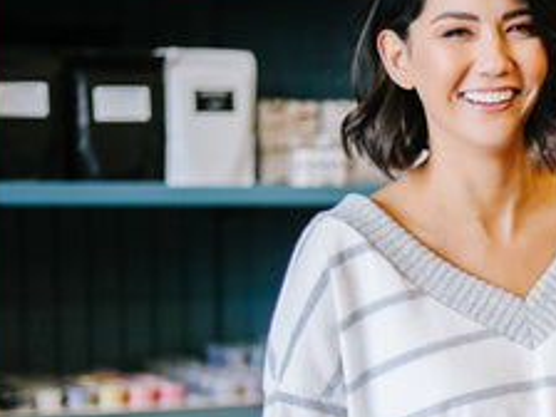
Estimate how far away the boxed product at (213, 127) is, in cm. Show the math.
Edges: (207, 48), (207, 188)
Real span ≈ 28.3 cm
Span in pixels = 188 - 48 = 140 px
Focal length ≈ 1770 px
Distance from the camera = focal length · real span / span in pixels = 1770 · 28.3 / 140 = 357.8 cm
